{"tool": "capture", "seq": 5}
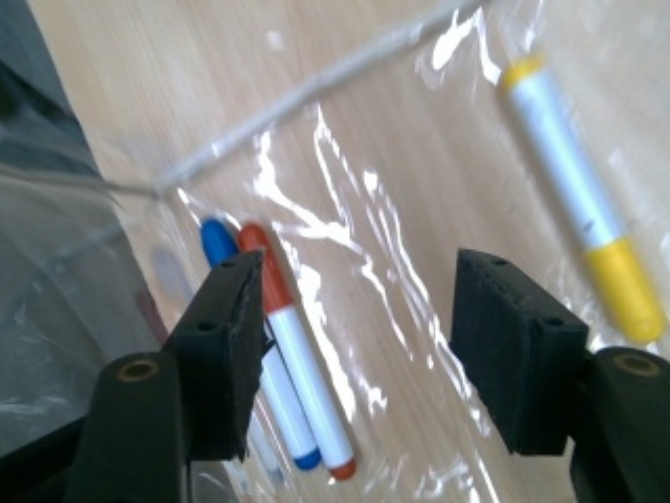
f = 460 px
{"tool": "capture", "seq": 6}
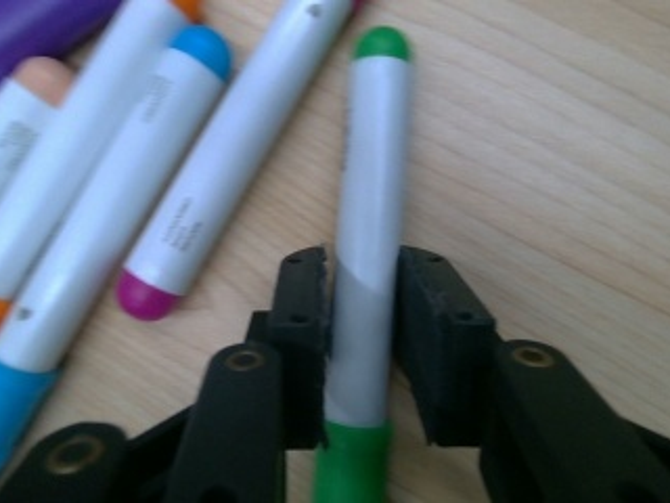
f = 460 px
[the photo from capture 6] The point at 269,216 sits 4 inches from the camera.
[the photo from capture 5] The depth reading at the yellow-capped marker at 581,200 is 8 inches.
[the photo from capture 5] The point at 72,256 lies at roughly 11 inches from the camera.
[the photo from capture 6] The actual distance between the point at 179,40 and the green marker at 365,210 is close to 2 inches.
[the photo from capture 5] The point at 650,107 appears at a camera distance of 8 inches.
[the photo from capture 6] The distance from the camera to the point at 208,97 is 4 inches.
